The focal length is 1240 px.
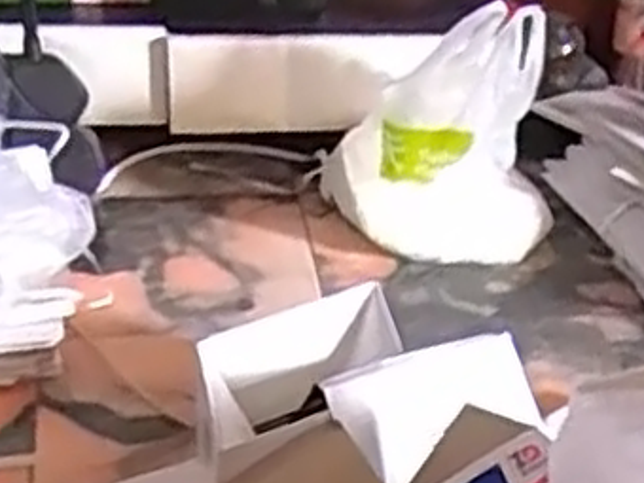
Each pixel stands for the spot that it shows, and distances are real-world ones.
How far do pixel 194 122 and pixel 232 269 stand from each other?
321mm

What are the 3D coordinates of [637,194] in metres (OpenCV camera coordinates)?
(0.481, -0.073, 1.867)

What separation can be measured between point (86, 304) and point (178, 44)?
541mm

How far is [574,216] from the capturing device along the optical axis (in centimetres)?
194.0

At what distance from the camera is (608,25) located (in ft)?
7.066

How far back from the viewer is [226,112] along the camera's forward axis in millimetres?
2035

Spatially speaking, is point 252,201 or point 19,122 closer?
point 19,122

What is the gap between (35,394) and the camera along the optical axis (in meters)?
1.559

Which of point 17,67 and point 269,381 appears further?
point 17,67

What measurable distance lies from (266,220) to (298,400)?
2.022ft

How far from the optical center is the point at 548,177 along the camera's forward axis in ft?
6.468

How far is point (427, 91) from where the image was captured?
180.4 centimetres

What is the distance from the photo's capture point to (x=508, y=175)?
188.6 centimetres

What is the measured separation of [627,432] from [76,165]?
1101 millimetres

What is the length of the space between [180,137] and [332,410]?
2.713ft

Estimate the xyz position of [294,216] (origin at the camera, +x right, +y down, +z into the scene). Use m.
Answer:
(-0.043, -0.039, 1.995)

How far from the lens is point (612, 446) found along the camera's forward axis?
31.59 inches

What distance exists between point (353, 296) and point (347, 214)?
47.7cm

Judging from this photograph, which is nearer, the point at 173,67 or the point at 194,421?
the point at 194,421

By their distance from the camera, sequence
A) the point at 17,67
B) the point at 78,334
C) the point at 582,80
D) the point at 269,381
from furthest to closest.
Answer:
the point at 582,80
the point at 17,67
the point at 78,334
the point at 269,381

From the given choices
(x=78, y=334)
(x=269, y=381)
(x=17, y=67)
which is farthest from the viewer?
(x=17, y=67)

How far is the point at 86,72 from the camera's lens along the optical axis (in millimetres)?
1952

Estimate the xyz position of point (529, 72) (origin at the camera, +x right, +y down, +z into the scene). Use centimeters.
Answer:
(29.8, -24.3, 177.9)
